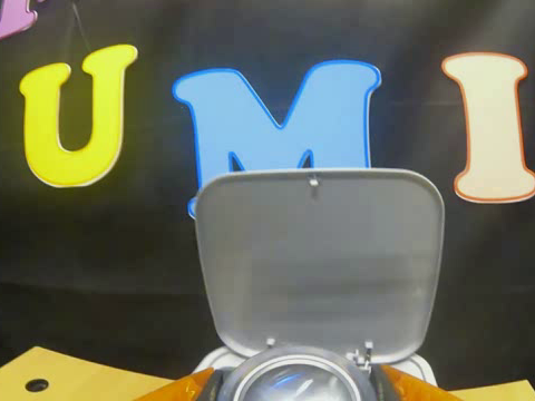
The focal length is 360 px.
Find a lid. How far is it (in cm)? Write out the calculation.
Location: (318, 237)
Endpoints: (202, 265), (439, 265)
Apparent span = 439 - 202 = 237 px
True span: about 19.7 cm
Distance from the camera = focal length * true span / apparent span = 360 * 19.7 / 237 = 29.9 cm
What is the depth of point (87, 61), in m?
0.527
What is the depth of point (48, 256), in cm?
62.2
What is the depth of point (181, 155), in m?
0.567
